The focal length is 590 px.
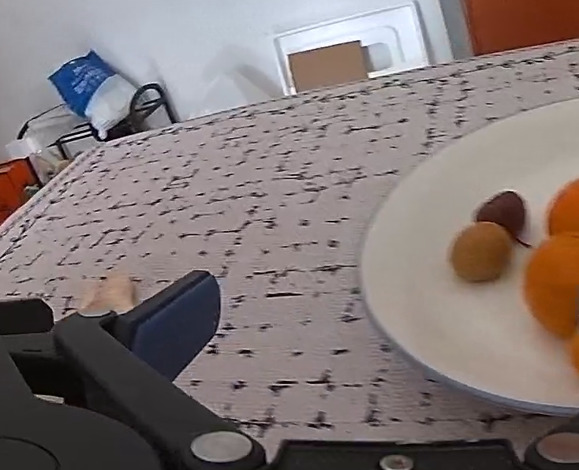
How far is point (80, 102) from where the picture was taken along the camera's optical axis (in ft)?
6.334

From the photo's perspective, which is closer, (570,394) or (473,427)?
(570,394)

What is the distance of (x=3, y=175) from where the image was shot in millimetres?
2353

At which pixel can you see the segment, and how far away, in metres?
(110, 292), 0.347 metres

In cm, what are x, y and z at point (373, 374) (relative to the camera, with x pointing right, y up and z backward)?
(3.3, -5.9, -23.9)

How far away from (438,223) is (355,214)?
0.256ft

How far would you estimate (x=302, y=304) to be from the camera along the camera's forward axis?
298mm

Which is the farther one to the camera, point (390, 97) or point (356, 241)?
point (390, 97)

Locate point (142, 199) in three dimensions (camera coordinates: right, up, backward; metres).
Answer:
(-0.124, 0.026, -0.485)

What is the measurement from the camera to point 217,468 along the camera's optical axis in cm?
6.0

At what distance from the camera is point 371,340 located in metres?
0.257

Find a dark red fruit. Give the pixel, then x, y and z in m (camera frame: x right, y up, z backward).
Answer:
(505, 208), at (0.099, 0.011, -0.259)

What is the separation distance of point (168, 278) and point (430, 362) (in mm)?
213

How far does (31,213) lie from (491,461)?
577 mm

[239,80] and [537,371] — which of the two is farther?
[239,80]

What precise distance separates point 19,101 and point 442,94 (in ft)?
7.583

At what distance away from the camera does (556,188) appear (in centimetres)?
27.4

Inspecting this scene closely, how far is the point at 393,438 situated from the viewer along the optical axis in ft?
0.687

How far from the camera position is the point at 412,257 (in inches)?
10.01
